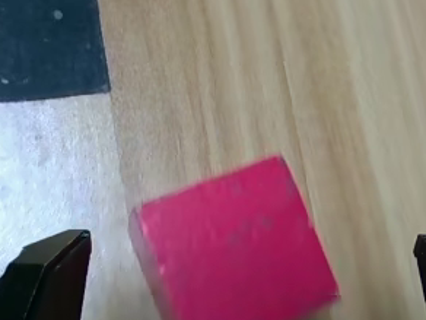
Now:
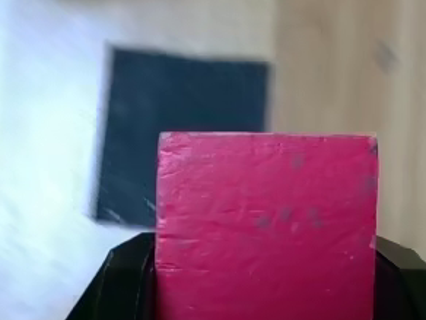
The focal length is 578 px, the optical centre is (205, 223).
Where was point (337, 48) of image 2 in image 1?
out of view
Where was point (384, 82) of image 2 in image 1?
out of view
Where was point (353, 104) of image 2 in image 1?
out of view
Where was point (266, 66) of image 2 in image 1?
out of view
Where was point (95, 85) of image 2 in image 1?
out of view
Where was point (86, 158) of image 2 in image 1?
out of view
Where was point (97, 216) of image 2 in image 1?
out of view
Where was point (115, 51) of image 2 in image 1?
out of view
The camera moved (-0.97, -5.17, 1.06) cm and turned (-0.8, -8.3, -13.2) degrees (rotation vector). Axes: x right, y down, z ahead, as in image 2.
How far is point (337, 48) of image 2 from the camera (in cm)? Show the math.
Same point in image 1: out of view, so can't triangulate
Depth ≈ 17.7 cm
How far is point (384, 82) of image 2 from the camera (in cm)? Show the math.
Same point in image 1: out of view, so can't triangulate
Depth ≈ 17.6 cm
